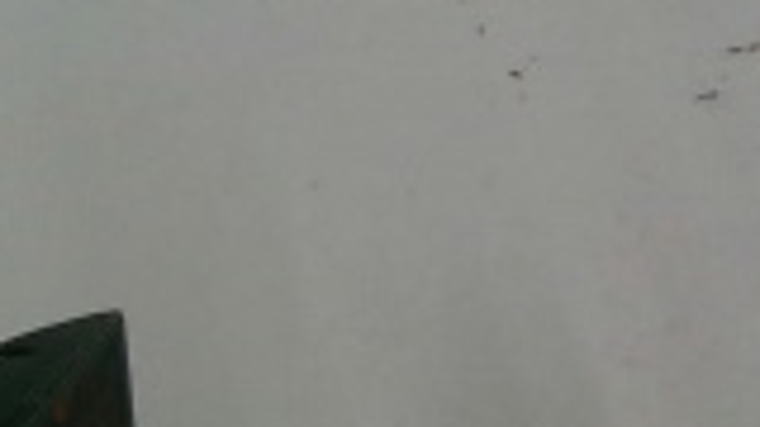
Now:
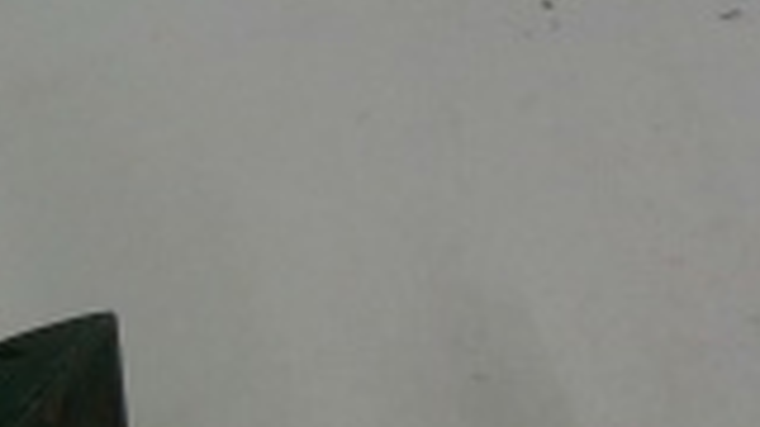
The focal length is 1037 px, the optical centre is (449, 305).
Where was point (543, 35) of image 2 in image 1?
[509, 107]
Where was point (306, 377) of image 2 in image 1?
out of view
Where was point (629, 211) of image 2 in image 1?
[585, 304]
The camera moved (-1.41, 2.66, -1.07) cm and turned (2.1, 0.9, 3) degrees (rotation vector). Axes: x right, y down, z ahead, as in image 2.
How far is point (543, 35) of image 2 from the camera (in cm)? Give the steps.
In image 1: (509, 107)
Lens distortion: small
Without the rotation = (509, 107) rotated by (-2.1, -0.9, -3) degrees = (483, 144)
Disparity in y = 144 − 35 = 109 px
Pixels from centre = 144 − 305 = -161 px
Depth = (focal length × move down − pixels from centre × move ahead) / disparity = (1037 × 2.66 − (-161) × (-1.07)) / 109 = (2758.42 − 172.27) / 109 = 2586.15 / 109 = 23.7 cm
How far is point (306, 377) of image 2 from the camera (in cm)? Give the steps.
In image 1: out of view, so can't triangulate
Estimated depth ≈ 21.9 cm
